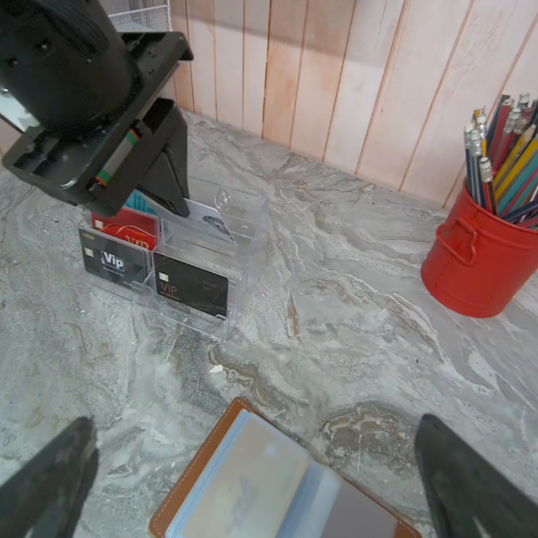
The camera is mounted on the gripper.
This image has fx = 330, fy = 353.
- the silver card at 211,223 L/R of the jaws: left
- approach-axis distance from the gripper tips to the silver card at 211,223 (centimetres): 17.6
